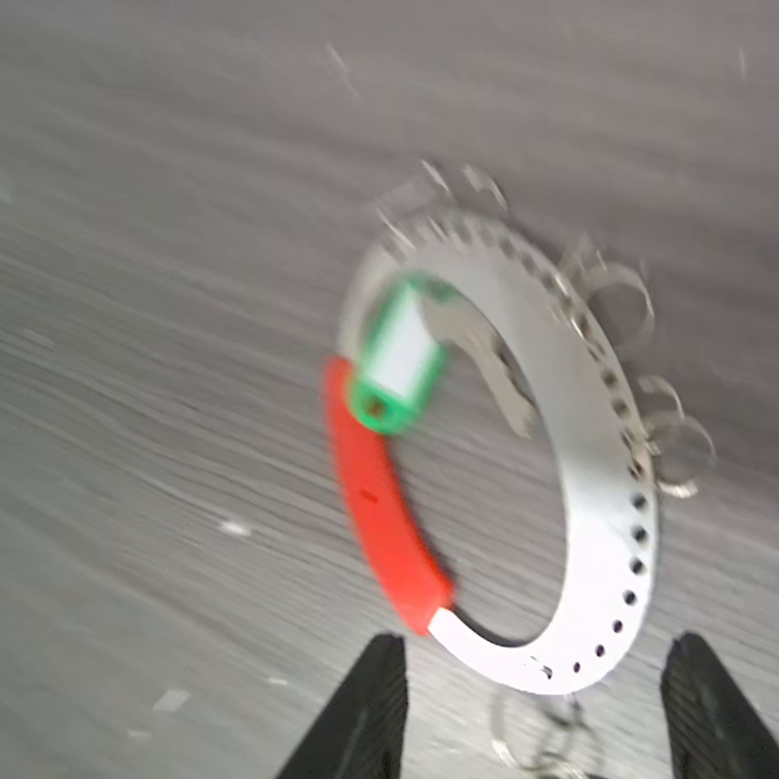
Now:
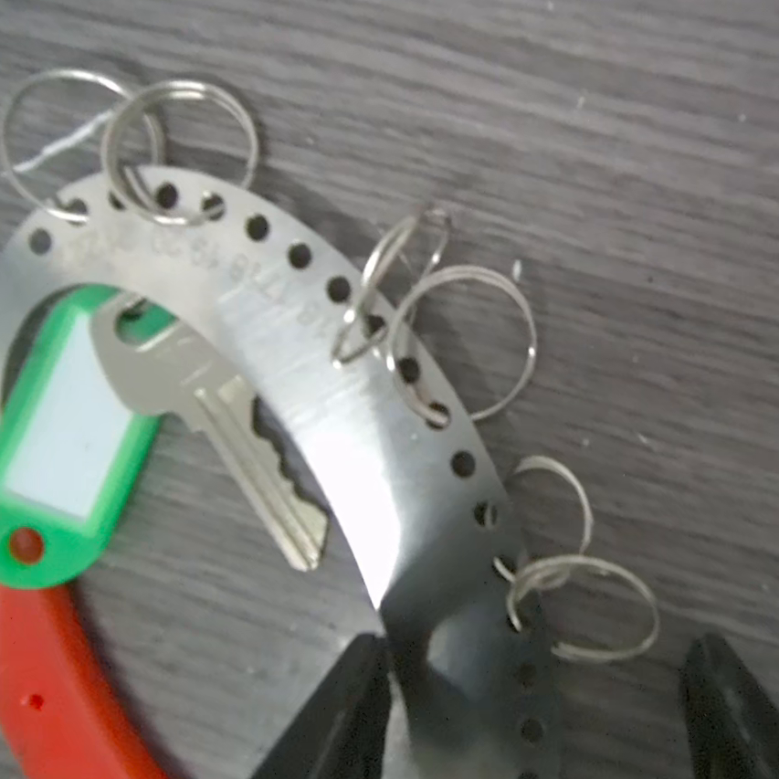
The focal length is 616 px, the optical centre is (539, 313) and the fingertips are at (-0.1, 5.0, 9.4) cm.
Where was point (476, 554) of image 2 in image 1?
[613, 430]
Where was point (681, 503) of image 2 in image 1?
[734, 405]
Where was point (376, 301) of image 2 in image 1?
[568, 288]
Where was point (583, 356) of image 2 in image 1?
[680, 319]
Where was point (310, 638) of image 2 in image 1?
[516, 472]
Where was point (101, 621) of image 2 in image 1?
[405, 459]
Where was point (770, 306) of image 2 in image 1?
out of view
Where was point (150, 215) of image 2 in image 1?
[449, 236]
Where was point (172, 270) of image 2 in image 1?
[459, 266]
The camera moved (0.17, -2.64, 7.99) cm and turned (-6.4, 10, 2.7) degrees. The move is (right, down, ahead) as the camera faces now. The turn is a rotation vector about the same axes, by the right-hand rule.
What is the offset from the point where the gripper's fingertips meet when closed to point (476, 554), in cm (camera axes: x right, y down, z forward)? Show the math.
In image 1: (613, 430)
Lens distortion: small
With the camera's turn undone = (613, 430) rotated by (6.4, -10, -2.7) degrees = (508, 358)
Disparity in y = 358 - 554 = -196 px
Pixels from centre = 358 - 313 = 45 px
Depth = (focal length * move down - pixels from centre * move ahead) / disparity = (616 * (-2.64) - 45 * 7.99) / (-196) = (-1626.24 - 359.55) / (-196) = -1985.79 / (-196) = 10.1 cm
Right of the camera ~ -1.0 cm
Down from the camera ~ 3.7 cm
From the fingertips = (right, down, depth) - fingertips = (-1.0, 3.7, 10.1) - (-0.1, 5.0, 9.4) = (-0.9, -1.3, 0.7) cm
Between the fingers? maybe
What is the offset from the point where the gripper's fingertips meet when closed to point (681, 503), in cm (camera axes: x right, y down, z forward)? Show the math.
In image 1: (734, 405)
Lens distortion: small
With the camera's turn undone = (734, 405) rotated by (6.4, -10, -2.7) degrees = (622, 327)
Disparity in y = 327 - 503 = -176 px
Pixels from centre = 327 - 313 = 14 px
Depth = (focal length * move down - pixels from centre * move ahead) / disparity = (616 * (-2.64) - 14 * 7.99) / (-176) = (-1626.24 - 111.86) / (-176) = -1738.1 / (-176) = 9.9 cm
Right of the camera ~ 2.3 cm
Down from the camera ~ 2.9 cm
From the fingertips = (right, down, depth) - fingertips = (2.3, 2.9, 9.9) - (-0.1, 5.0, 9.4) = (2.4, -2.1, 0.5) cm
Between the fingers? maybe
